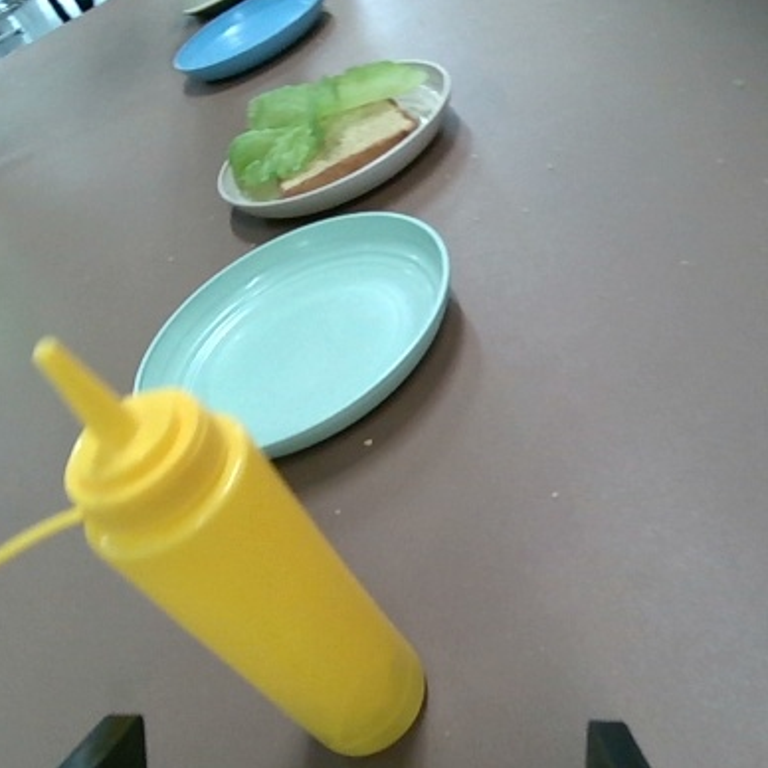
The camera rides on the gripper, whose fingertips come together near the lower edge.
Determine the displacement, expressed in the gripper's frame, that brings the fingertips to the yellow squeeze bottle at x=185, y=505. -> left 4.6 cm, up 4.6 cm, forward 2.5 cm
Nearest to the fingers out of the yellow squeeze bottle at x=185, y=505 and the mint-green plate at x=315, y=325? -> yellow squeeze bottle
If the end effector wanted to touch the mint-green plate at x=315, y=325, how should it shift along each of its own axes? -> left 5.2 cm, up 10.5 cm, forward 31.4 cm
